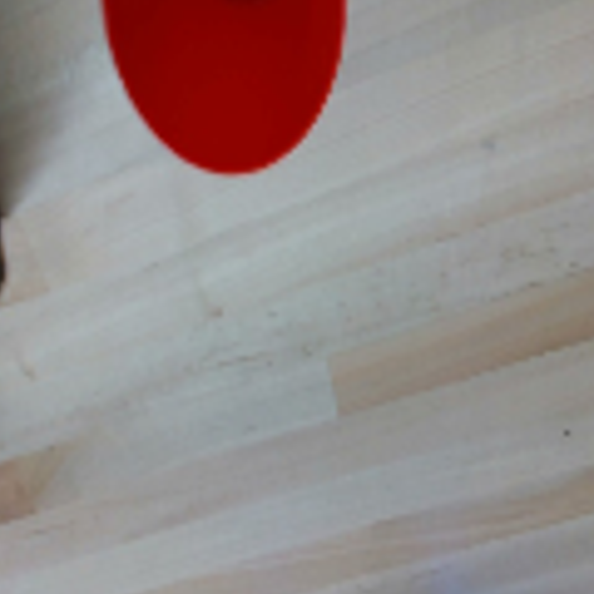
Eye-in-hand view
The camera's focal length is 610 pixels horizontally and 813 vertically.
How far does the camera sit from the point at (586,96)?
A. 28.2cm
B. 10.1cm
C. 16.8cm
A
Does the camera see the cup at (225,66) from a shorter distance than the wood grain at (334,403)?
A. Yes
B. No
A
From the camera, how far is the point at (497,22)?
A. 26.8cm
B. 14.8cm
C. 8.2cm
A
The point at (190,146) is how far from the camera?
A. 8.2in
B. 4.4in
A
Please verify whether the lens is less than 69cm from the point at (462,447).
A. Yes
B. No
A
